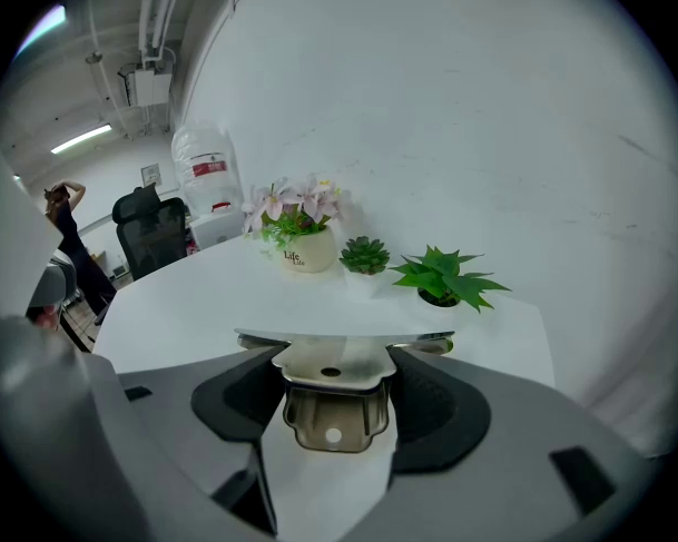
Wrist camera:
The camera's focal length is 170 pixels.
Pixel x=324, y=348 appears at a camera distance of 8.9 cm.
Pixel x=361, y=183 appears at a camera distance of 35.7 cm.
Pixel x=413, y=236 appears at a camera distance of 33.4 cm.
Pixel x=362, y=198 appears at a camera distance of 37.3 cm.
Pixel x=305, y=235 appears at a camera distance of 30.2 cm.
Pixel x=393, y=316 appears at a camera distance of 21.9 cm.
